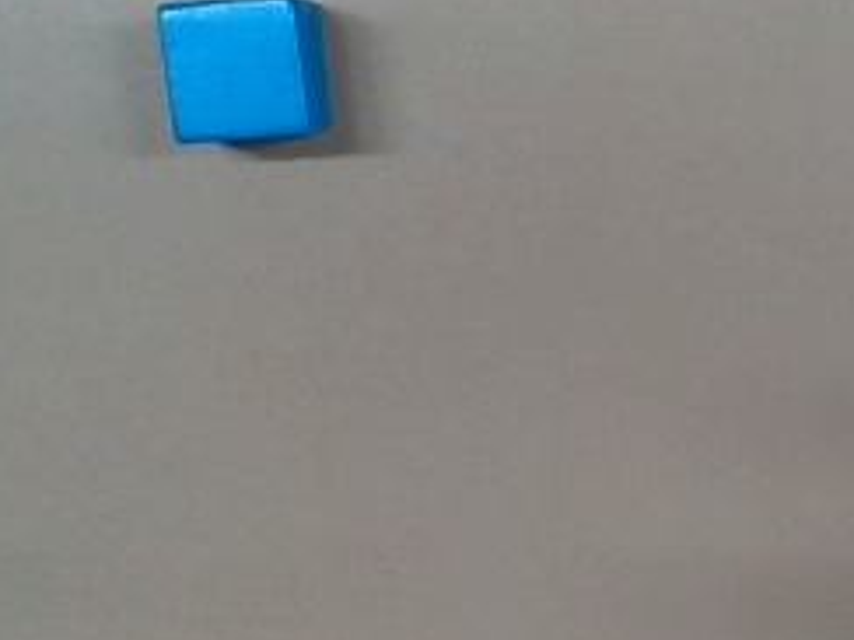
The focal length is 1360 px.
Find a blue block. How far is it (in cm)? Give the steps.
Pixel: (243, 57)
Opposite edges: (166, 77), (323, 64)
Size in the image = √((323 − 166)² + (77 − 64)²) = 158 px
True size ≈ 5.6 cm
Depth = focal length × true size ÷ size in the image = 1360 × 5.6 ÷ 158 = 48.2 cm
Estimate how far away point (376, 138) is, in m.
0.538
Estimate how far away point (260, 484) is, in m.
0.574
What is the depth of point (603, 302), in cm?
55.6
